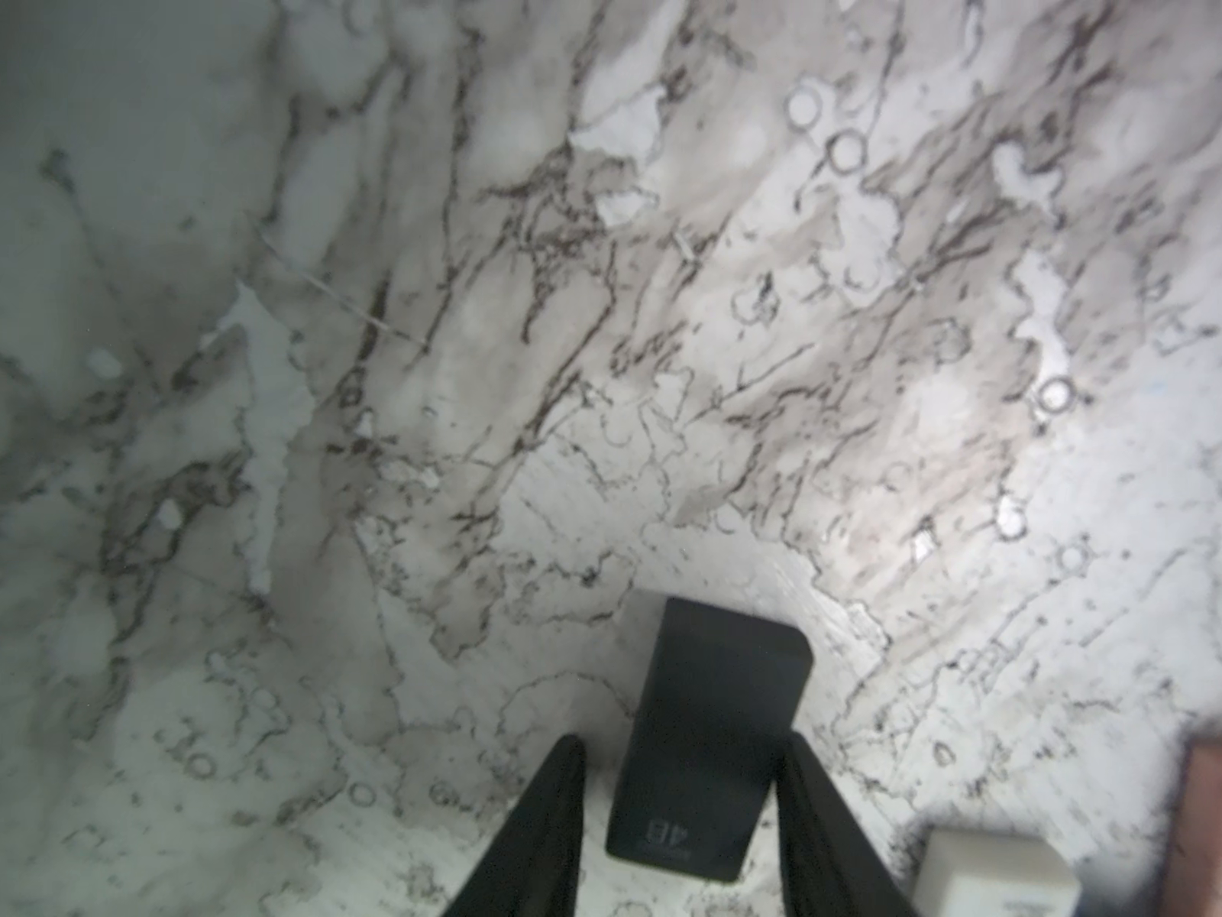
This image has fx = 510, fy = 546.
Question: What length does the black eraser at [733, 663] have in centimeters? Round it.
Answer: 4 centimeters, roughly.

